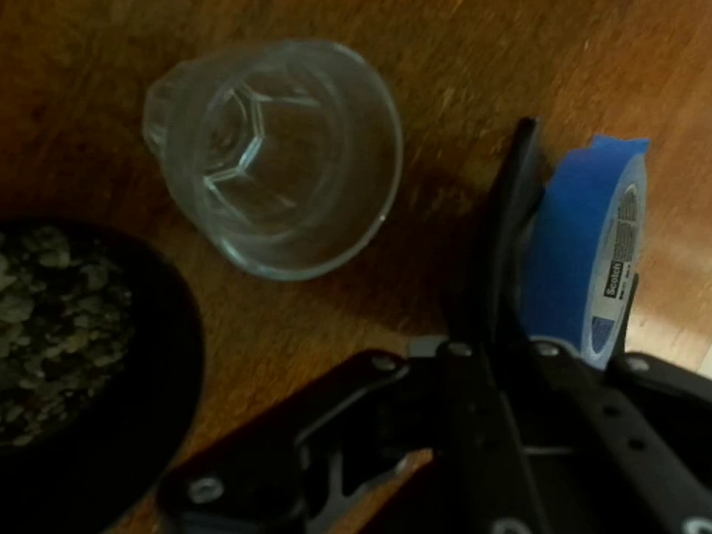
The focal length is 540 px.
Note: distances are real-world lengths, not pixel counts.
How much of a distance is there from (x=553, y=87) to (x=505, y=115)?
0.110ft

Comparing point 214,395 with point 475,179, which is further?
point 475,179

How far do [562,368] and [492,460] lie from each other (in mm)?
43

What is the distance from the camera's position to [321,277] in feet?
0.686

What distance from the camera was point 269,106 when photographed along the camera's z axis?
170mm

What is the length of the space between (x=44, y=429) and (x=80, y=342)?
3.1 centimetres

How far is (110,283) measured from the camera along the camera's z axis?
15.1cm

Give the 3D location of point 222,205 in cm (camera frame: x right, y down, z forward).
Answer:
(-4.1, -1.9, 16.7)

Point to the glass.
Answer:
(282, 167)

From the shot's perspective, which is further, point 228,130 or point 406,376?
point 228,130

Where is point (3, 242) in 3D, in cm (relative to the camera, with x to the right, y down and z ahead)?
(-8.2, -0.6, 13.0)

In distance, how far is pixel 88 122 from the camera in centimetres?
14.4

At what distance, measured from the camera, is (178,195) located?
15.1 centimetres

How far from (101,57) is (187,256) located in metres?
0.061

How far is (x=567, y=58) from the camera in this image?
0.248 m

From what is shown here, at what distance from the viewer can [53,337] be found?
14.8 cm

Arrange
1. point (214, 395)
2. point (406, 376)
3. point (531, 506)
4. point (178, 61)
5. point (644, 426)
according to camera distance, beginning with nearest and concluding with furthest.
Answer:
point (531, 506) < point (644, 426) < point (406, 376) < point (178, 61) < point (214, 395)

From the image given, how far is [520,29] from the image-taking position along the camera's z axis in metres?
0.224
